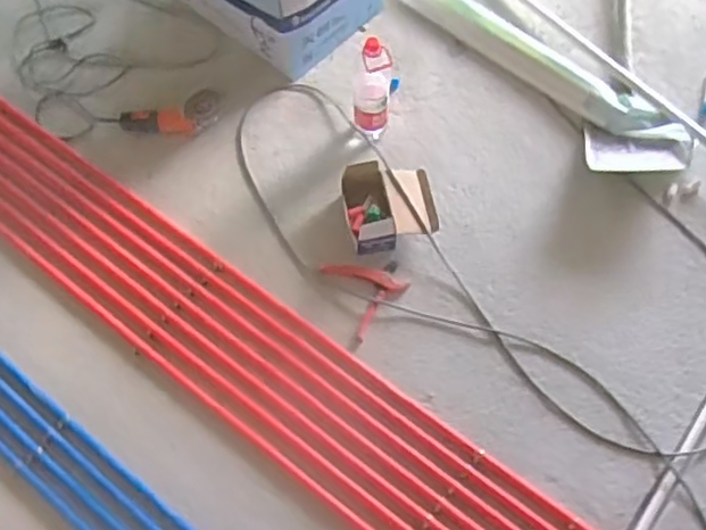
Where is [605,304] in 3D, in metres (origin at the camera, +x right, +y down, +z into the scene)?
(0.574, 0.089, 1.627)

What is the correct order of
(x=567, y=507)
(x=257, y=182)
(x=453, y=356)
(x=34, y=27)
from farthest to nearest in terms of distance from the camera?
(x=34, y=27) > (x=257, y=182) > (x=453, y=356) > (x=567, y=507)

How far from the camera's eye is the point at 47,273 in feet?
5.714

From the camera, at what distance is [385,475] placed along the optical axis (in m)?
1.456

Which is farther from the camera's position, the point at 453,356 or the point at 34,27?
the point at 34,27

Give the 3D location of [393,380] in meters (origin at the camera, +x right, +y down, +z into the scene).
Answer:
(0.089, 0.250, 1.550)

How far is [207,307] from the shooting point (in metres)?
1.676

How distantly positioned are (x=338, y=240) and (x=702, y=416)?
2.853 feet

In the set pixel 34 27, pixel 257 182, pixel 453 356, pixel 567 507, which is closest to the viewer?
pixel 567 507

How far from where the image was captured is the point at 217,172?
181.5cm

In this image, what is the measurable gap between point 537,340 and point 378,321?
355 millimetres

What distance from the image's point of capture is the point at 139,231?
1.785m

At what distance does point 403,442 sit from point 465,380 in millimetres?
190

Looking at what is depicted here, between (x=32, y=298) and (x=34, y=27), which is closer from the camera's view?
(x=32, y=298)

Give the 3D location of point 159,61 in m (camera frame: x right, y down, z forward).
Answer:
(-0.536, -0.563, 1.986)

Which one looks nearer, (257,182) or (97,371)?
(97,371)

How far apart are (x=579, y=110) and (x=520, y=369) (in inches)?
28.10

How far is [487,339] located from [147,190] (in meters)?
0.935

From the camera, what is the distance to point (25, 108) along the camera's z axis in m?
1.945

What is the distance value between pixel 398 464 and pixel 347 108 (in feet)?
3.064

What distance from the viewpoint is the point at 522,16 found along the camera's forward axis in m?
2.046

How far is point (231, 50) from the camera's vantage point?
6.359ft

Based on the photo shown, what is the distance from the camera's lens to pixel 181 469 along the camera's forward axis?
1.493 m
